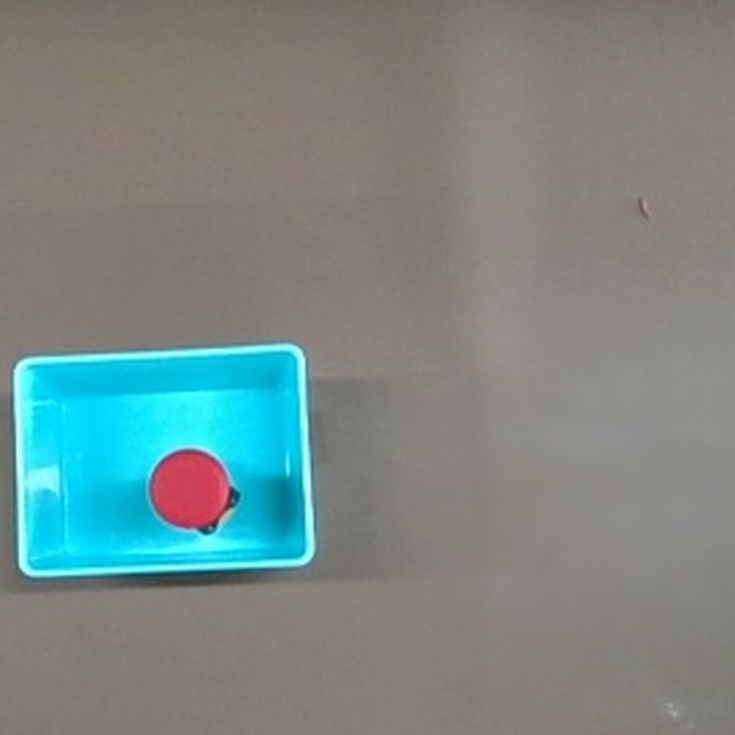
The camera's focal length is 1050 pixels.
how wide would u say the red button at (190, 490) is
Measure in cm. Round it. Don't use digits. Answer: Four centimetres
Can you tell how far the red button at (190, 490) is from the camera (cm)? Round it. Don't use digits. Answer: Fifty centimetres
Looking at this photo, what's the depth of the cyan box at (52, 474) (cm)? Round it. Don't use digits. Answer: Fifty-seven centimetres
